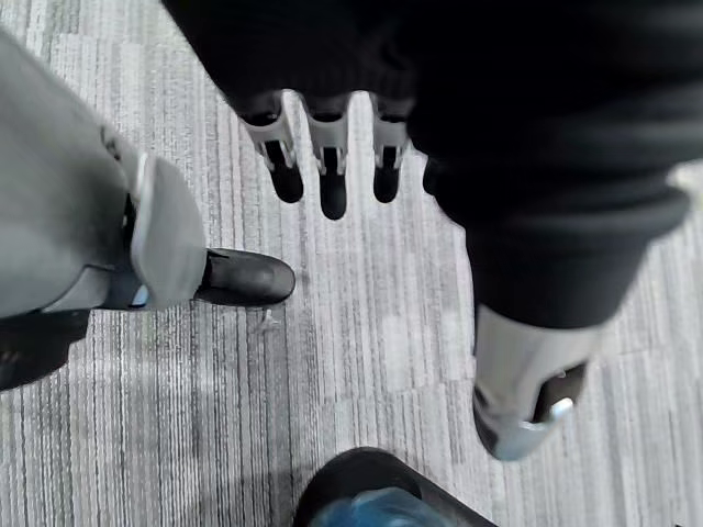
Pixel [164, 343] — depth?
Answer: about 0.386 meters
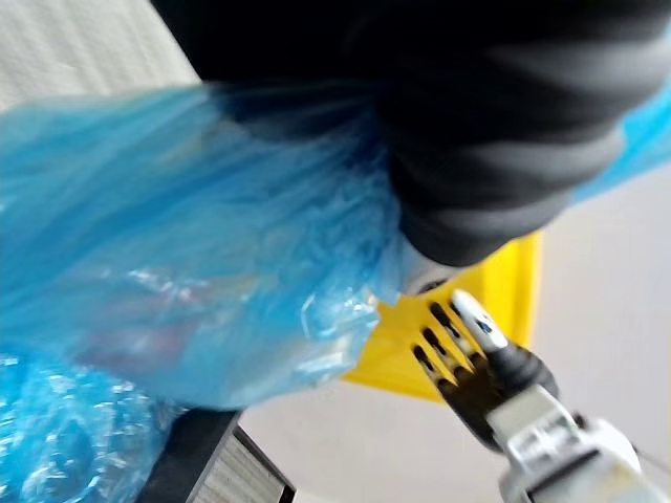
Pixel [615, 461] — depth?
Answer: about 0.138 meters
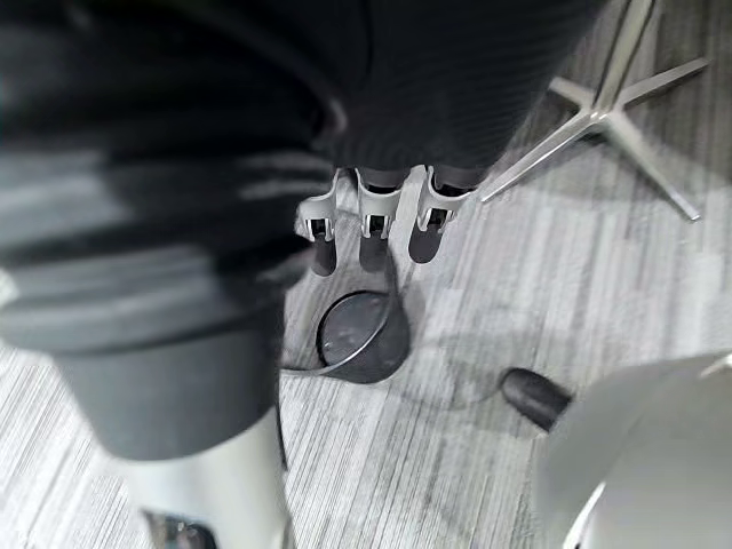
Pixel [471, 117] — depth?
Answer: about 0.064 meters
